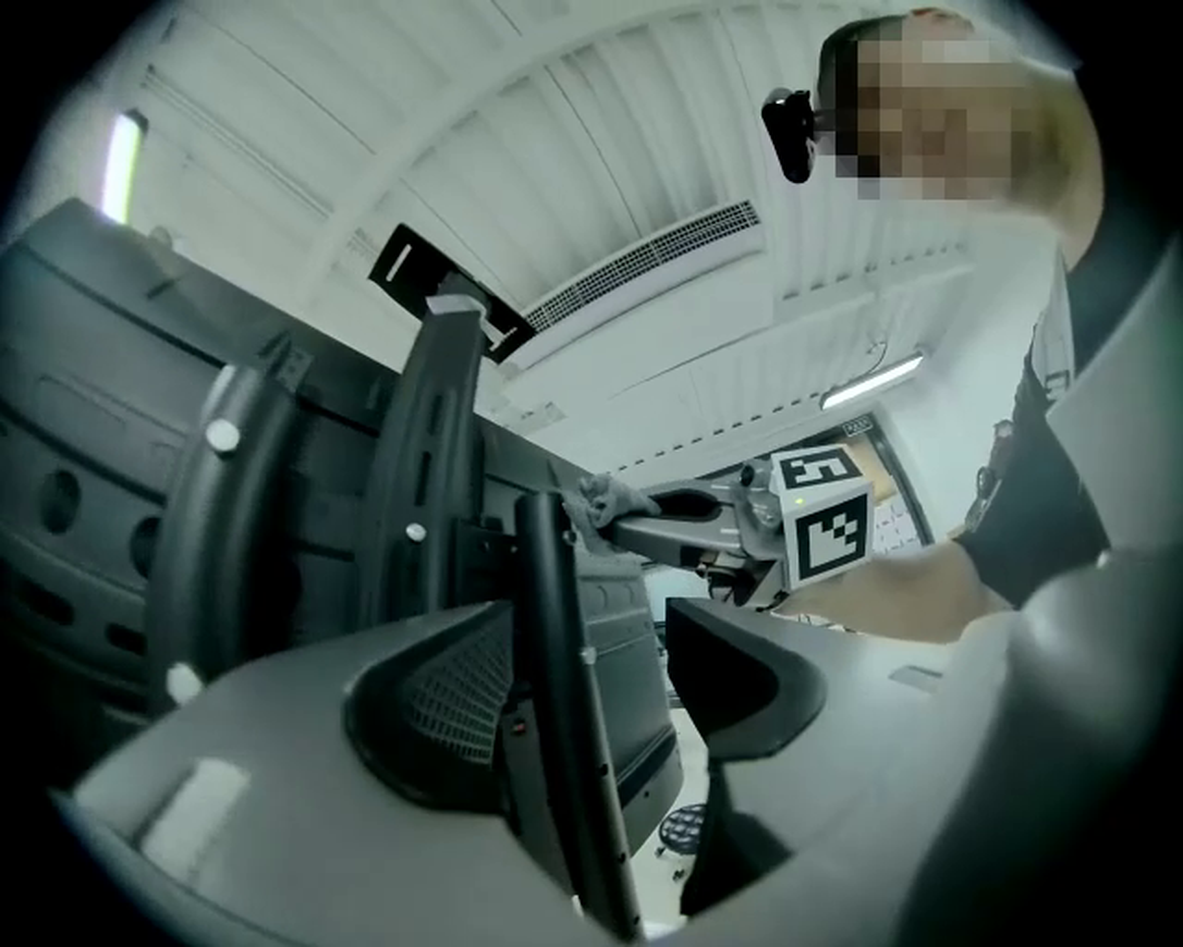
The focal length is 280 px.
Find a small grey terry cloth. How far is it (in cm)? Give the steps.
Position in the image: (601, 498)
Edge pixels: (579, 531), (631, 486)
Size in pixels = √((631 - 579)² + (531 - 486)²) = 69 px
Real size ≈ 5.1 cm
Distance = focal length × real size / size in pixels = 280 × 5.1 / 69 = 20.7 cm
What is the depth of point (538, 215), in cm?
101.5
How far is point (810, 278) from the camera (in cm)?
138.1
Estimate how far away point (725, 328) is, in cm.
140.0
